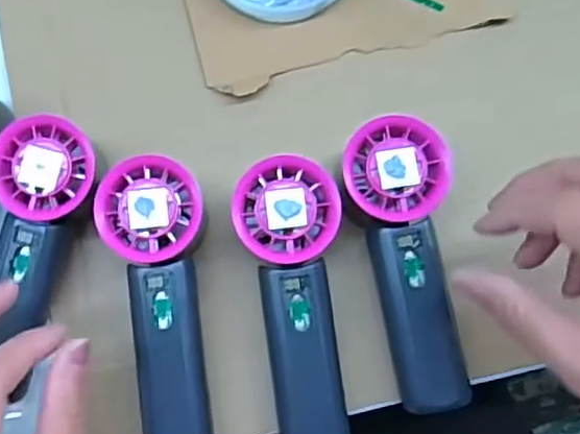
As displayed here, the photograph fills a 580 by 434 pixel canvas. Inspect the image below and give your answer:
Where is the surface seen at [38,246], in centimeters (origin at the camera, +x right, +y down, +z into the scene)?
(-13.8, 1.6, 34.6)

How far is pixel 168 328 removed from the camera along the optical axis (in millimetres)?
346

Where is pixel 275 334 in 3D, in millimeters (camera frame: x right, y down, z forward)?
(-8, 63, 353)

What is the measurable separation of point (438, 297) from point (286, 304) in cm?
8.2

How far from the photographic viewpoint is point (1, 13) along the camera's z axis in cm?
41.3

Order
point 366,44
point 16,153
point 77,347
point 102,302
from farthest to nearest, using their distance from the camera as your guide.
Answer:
point 366,44 → point 102,302 → point 16,153 → point 77,347

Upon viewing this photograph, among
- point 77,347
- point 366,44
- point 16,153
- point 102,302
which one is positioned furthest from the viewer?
point 366,44

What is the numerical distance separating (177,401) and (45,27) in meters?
0.258

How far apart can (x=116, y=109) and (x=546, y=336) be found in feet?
0.913

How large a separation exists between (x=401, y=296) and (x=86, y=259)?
0.186m

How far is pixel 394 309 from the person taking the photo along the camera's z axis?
358mm

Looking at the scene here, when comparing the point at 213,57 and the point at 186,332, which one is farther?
the point at 213,57

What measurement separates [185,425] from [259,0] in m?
0.262

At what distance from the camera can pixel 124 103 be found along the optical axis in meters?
0.412

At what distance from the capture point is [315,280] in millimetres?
351

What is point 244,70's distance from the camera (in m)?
0.416

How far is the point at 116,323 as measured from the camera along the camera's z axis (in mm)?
382

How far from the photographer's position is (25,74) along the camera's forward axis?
1.334ft

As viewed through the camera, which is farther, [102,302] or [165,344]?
[102,302]

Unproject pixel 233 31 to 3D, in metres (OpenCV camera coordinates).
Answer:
(-0.037, -0.121, 0.420)

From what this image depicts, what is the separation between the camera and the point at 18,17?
0.415m

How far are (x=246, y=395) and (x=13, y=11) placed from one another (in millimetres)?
289

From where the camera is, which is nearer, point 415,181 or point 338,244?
point 415,181
